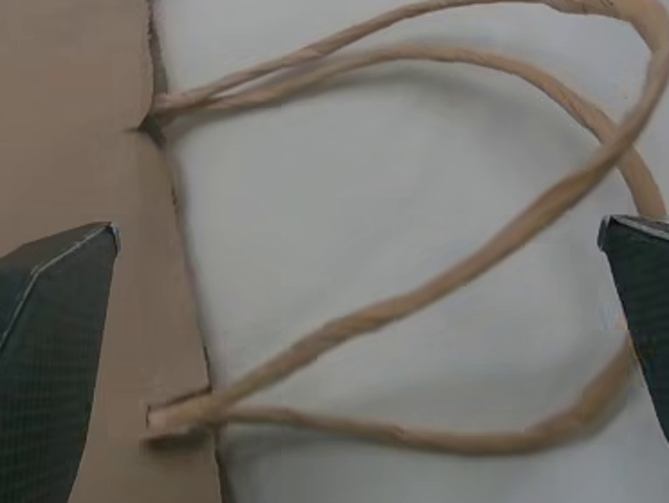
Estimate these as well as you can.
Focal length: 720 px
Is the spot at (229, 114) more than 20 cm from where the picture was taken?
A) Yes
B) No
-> B) No
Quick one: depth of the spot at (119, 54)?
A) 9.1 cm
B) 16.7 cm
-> B) 16.7 cm
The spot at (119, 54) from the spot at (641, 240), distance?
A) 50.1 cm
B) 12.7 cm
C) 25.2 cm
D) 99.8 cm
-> B) 12.7 cm
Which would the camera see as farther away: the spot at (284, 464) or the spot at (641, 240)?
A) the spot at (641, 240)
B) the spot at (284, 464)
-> B) the spot at (284, 464)
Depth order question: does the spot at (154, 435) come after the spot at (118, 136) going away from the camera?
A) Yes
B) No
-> B) No
